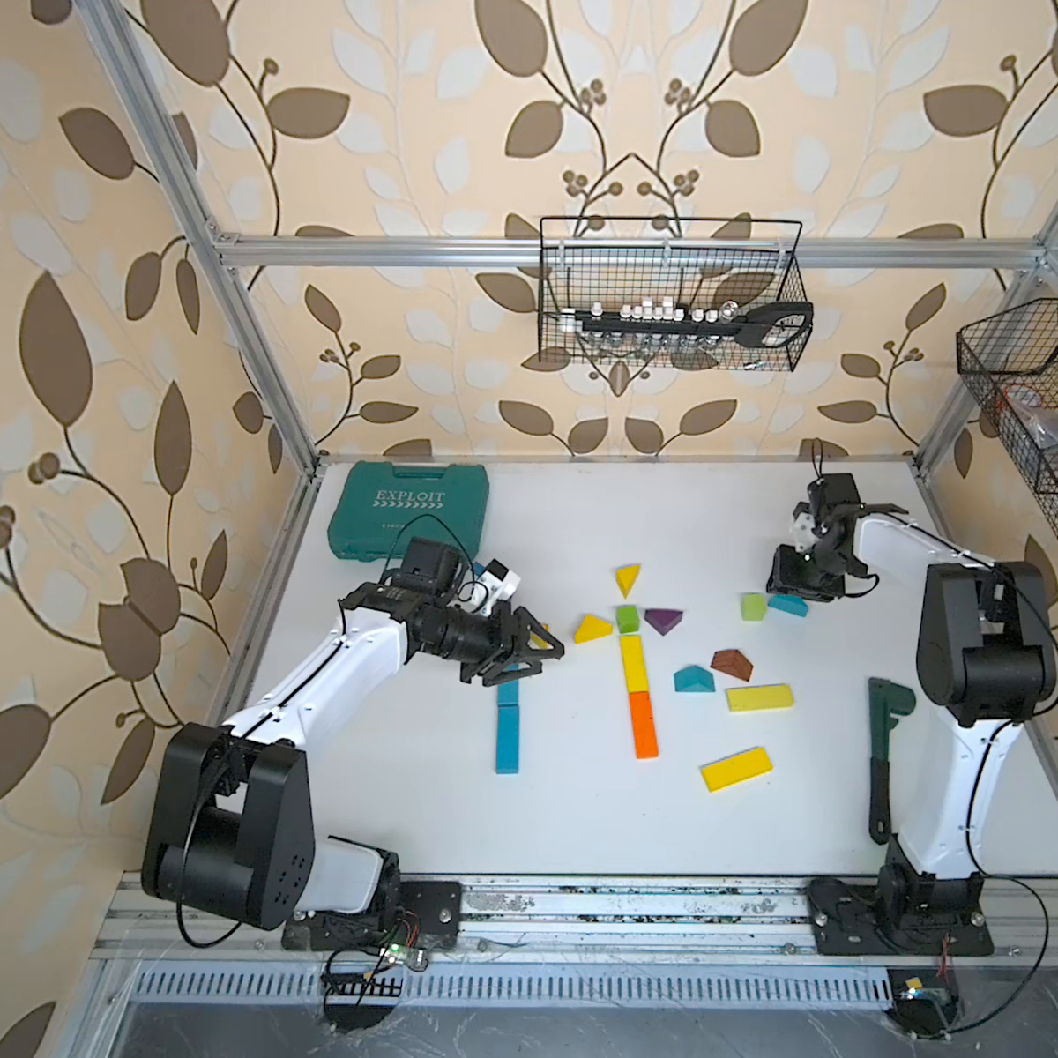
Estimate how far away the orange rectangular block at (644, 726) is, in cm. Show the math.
Physical span ≈ 9.5 cm
Opposite edges: (638, 692), (650, 761)
Apparent span = √((650 - 638)² + (761 - 692)²) = 70 px
Focal length ≈ 650 px
Depth = focal length × physical span / apparent span = 650 × 9.5 / 70 = 88.2 cm
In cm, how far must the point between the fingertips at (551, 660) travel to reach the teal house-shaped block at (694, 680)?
24.0
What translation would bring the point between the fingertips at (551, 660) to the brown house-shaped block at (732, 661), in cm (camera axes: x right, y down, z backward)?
25.9, 3.1, -14.1
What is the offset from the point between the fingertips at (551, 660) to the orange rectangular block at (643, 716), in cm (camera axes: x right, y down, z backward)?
12.4, 9.8, -9.6
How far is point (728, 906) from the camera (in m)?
0.764
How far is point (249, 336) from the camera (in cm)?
103.7
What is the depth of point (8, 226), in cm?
62.9
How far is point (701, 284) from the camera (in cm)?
98.3
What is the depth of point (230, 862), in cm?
43.1
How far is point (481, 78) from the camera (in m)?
0.784
